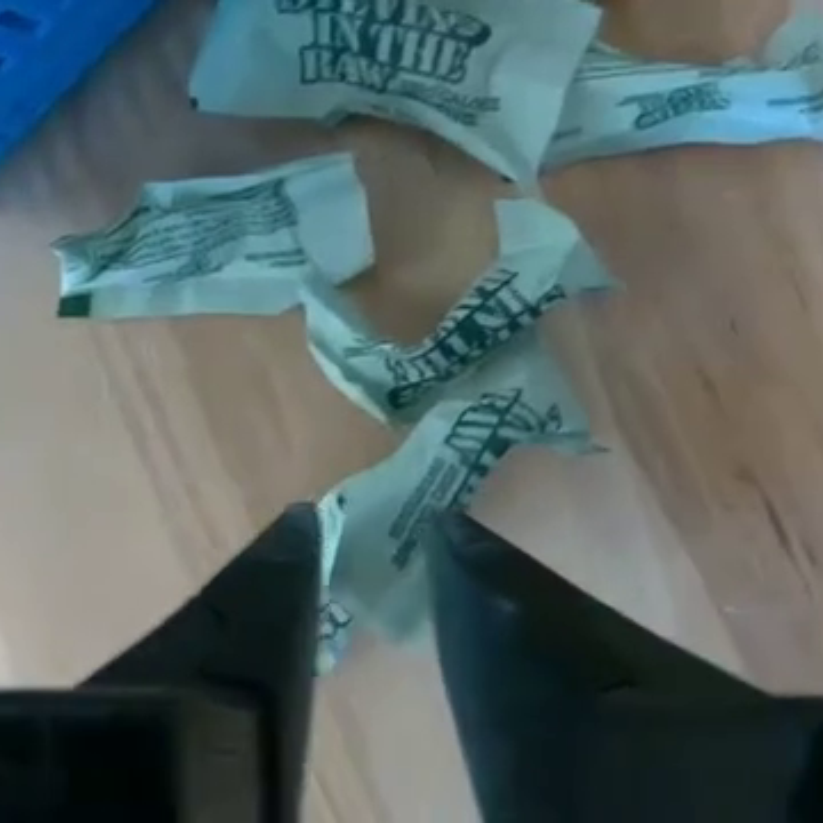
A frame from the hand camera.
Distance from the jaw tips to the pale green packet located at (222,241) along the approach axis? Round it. 4 cm
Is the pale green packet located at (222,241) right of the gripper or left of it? left
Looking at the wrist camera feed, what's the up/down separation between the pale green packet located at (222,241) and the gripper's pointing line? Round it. up: 4 cm
